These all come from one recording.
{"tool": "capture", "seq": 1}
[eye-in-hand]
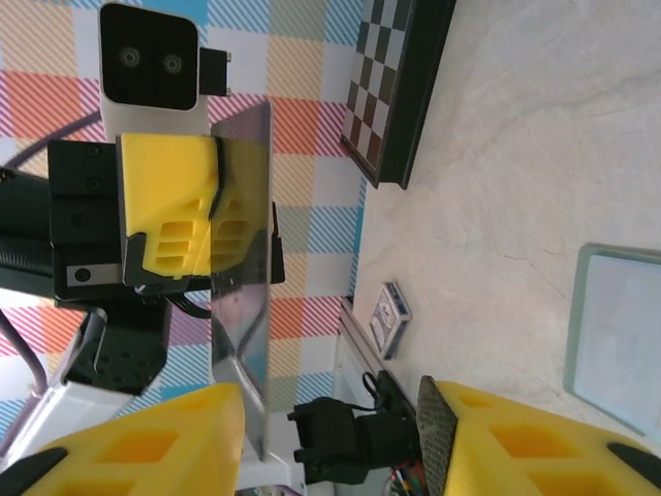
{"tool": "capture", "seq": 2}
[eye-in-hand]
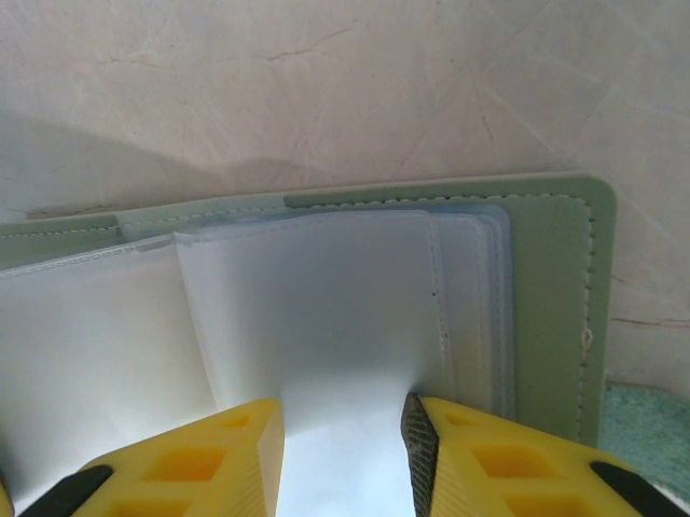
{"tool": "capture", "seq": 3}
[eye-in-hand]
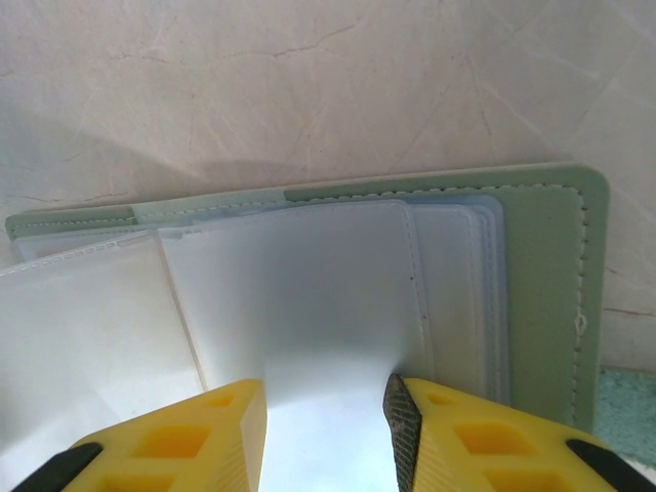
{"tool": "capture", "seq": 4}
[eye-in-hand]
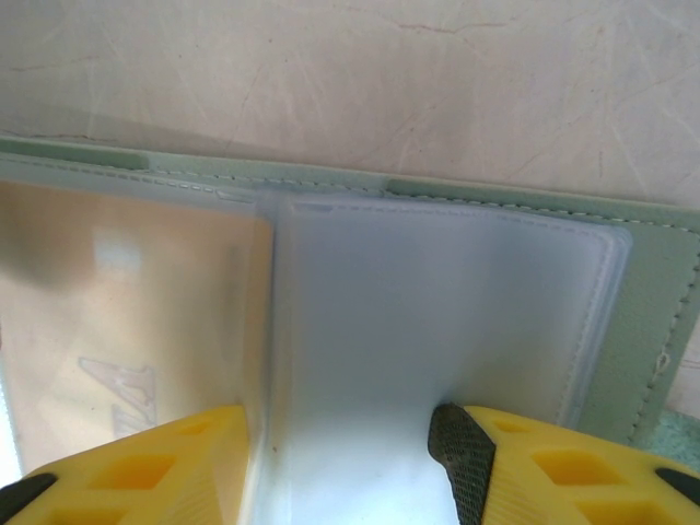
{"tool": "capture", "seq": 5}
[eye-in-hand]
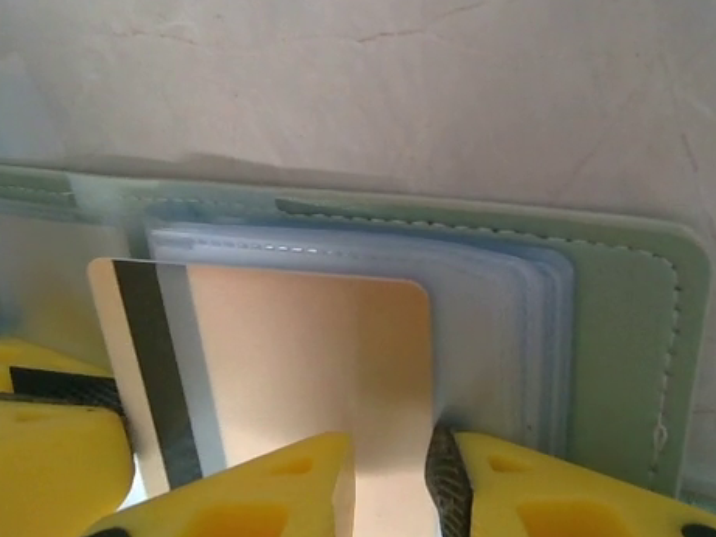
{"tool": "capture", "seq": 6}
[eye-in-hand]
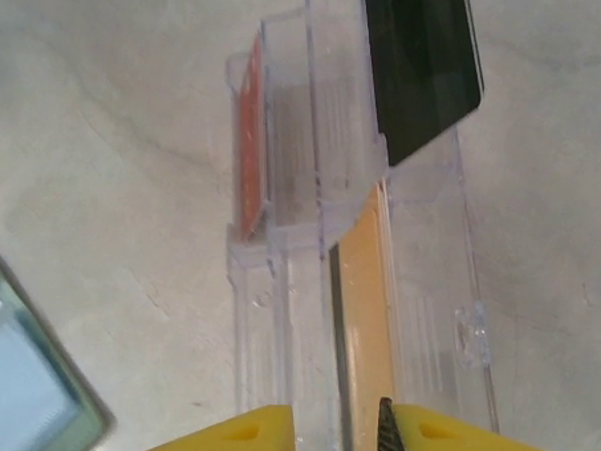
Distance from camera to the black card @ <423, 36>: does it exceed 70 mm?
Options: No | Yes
Yes
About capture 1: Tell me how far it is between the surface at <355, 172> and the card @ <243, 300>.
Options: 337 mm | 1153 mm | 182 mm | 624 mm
624 mm
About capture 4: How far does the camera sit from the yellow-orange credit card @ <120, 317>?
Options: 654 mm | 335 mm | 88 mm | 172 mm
88 mm
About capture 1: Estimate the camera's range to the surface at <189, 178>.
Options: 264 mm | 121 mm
121 mm
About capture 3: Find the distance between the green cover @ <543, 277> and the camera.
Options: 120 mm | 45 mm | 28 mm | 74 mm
74 mm
